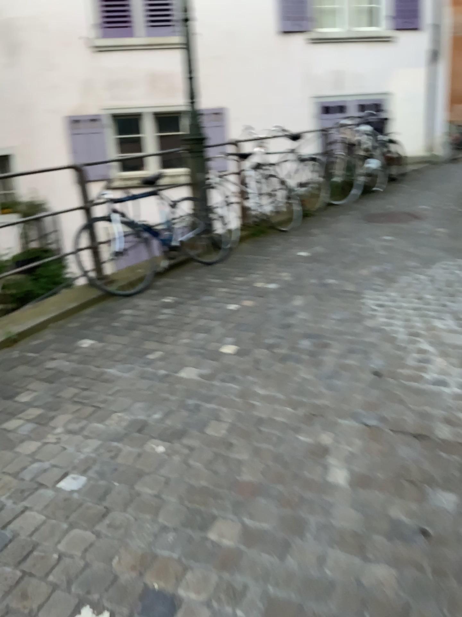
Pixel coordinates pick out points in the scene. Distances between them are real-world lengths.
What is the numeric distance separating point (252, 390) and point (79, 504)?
0.99m

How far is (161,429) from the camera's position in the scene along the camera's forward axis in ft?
7.33

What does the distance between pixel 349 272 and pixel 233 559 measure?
10.0 feet

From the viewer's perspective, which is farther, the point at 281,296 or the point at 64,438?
the point at 281,296

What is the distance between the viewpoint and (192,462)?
1996 millimetres

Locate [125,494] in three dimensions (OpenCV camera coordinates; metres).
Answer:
(-0.38, 0.69, 1.85)

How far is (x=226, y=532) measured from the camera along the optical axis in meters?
1.65

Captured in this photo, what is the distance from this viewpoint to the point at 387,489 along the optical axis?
178 cm

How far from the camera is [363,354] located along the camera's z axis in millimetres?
2805

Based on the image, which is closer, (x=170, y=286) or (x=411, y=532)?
(x=411, y=532)

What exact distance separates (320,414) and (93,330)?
5.81 feet

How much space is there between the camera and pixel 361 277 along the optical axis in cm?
410

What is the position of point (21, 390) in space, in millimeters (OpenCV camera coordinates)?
(-1080, 459, 2664)

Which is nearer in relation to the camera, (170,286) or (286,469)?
(286,469)

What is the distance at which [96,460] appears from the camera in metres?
2.05

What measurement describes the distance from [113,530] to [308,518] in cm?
64

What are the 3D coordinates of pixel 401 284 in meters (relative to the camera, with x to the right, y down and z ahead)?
(1.29, -0.13, 3.85)

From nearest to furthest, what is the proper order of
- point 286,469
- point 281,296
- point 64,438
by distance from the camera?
point 286,469
point 64,438
point 281,296

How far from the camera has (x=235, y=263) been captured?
4867mm

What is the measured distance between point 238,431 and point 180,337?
1.13 m

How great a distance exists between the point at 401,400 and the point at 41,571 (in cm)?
160

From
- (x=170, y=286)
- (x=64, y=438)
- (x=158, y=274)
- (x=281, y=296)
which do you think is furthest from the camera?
(x=158, y=274)

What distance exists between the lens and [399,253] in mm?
4645
